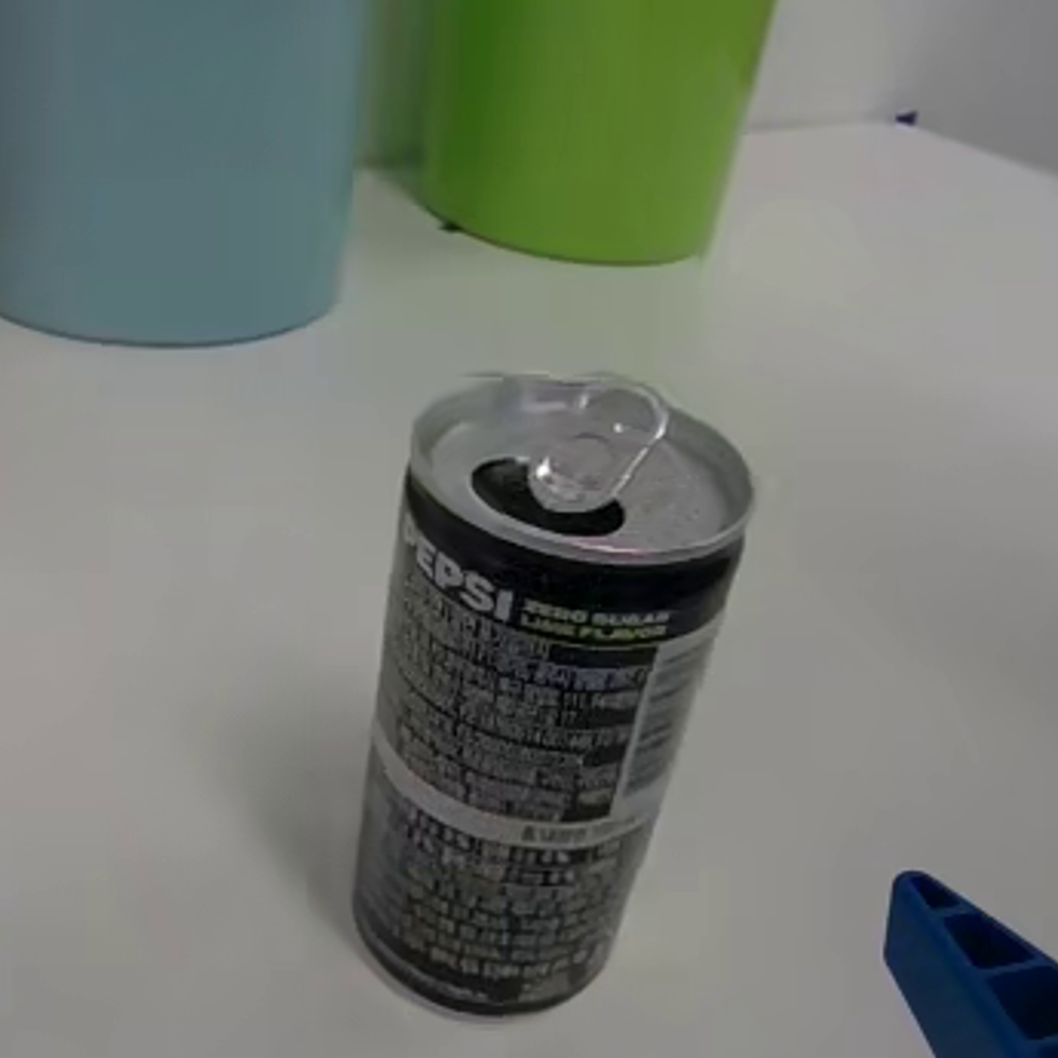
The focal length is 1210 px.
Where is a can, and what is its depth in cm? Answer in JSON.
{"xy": [553, 611], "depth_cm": 16.7}
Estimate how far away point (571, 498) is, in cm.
17.6
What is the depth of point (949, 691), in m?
0.316
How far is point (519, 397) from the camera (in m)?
0.195
